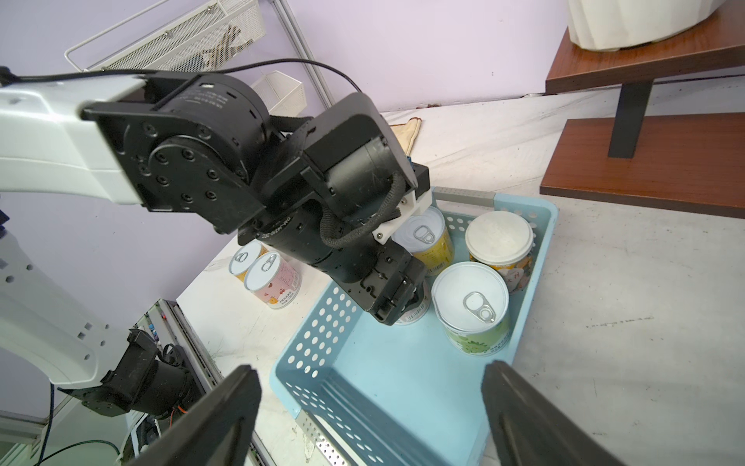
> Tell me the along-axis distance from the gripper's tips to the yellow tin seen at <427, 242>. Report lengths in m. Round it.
0.23 m
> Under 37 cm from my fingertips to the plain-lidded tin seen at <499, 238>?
yes
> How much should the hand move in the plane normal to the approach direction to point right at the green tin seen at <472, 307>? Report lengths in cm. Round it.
10 cm right / 10 cm down
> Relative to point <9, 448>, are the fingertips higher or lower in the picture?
higher
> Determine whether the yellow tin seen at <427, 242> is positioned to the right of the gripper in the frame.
yes
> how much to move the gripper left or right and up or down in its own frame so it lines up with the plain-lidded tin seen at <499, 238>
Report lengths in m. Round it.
0.14 m right / 0.05 m down
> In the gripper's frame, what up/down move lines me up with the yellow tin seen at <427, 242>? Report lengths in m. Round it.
0.08 m down
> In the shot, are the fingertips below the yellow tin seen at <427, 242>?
yes
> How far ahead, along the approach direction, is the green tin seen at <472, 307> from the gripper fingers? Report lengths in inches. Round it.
5 in
